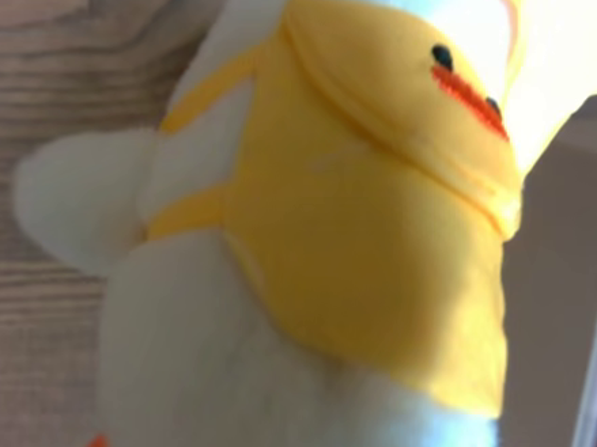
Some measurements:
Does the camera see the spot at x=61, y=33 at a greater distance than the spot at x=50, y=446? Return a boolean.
False
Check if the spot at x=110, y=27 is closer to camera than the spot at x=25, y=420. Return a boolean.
True
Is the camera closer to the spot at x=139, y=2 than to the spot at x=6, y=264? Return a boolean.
True
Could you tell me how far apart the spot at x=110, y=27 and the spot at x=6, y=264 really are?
4.9 inches.
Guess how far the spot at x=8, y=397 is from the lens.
9.6 inches.
